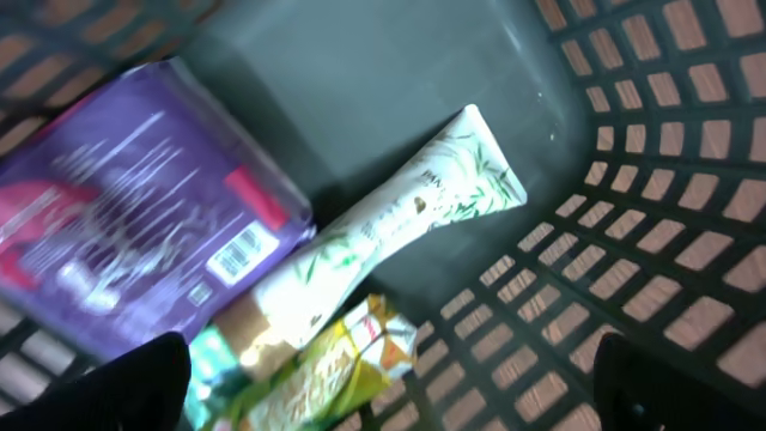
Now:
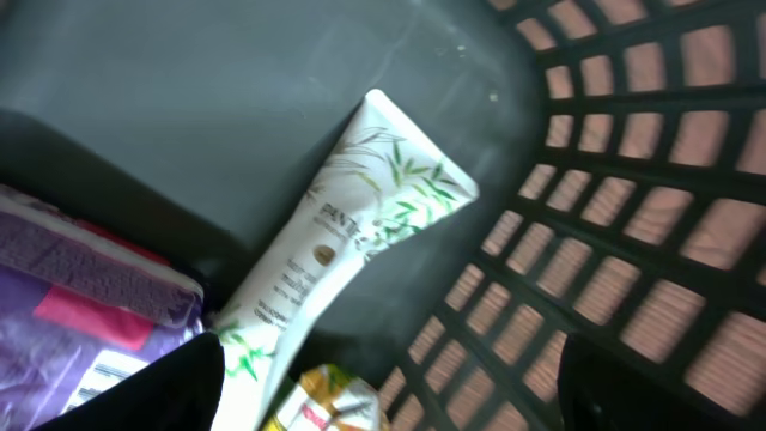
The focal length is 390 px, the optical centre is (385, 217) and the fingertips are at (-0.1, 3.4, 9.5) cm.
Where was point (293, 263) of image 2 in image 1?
[398, 203]
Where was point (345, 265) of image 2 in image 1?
[422, 223]
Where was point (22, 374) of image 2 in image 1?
[200, 220]
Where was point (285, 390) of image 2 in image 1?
[353, 302]
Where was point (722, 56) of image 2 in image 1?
[727, 141]
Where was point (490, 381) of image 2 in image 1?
[511, 332]
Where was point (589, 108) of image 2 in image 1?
[624, 160]
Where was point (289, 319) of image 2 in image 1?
[382, 242]
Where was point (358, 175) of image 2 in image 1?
[453, 158]
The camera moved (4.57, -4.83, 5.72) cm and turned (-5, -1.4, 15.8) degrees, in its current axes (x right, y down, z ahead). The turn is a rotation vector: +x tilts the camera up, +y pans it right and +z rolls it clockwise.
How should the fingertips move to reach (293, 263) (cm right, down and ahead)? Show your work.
Match in image 1: (398, 203)
Lens distortion: small
Without the rotation = (398, 203) rotated by (5, 1.4, -15.8) degrees = (399, 165)
Shift in x = 399 − 293 = 106 px
Pixels from centre = 399 − 385 = 14 px
Depth = (focal length × move right − pixels from centre × move ahead) / shift = (390 × 4.57 − 14 × 5.72) / 106 = (1782.3 − 80.08) / 106 = 1702.22 / 106 = 16.1 cm
Right of the camera = (x − centre x) × depth / focal length = (293 − 385) × 16.1 / 390 = -3.8 cm
Down from the camera = (y − centre y) × depth / focal length = (263 − 217) × 16.1 / 390 = 1.9 cm
From the fingertips = (right, down, depth) − fingertips = (-3.8, 1.9, 16.1) − (-0.1, 3.4, 9.5) = (-3.7, -1.5, 6.6) cm
Would closing now pinch that exact spot? no
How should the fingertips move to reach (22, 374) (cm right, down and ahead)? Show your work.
Match in image 1: (200, 220)
Lens distortion: small
Without the rotation = (200, 220) rotated by (5, 1.4, -15.8) degrees = (215, 235)
Shift in x = 215 − 22 = 193 px
Pixels from centre = 215 − 385 = -170 px
Depth = (focal length × move right − pixels from centre × move ahead) / shift = (390 × 4.57 − (-170) × 5.72) / 193 = (1782.3 − (-972.4)) / 193 = 2754.7 / 193 = 14.3 cm
Right of the camera ≈ -13.5 cm
Down from the camera ≈ 5.8 cm
From the fingertips = (right, down, depth) − fingertips = (-13.5, 5.8, 14.3) − (-0.1, 3.4, 9.5) = (-13.4, 2.4, 4.8) cm
Would closing now pinch that exact spot? no
